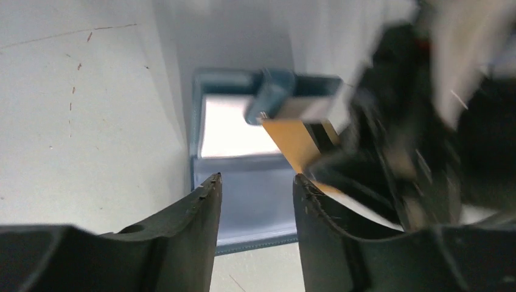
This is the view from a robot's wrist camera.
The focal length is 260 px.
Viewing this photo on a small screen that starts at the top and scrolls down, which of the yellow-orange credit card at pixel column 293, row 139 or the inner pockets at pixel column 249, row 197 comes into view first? The yellow-orange credit card.
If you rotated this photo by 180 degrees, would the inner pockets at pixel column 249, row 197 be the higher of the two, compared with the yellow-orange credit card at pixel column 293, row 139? Yes.
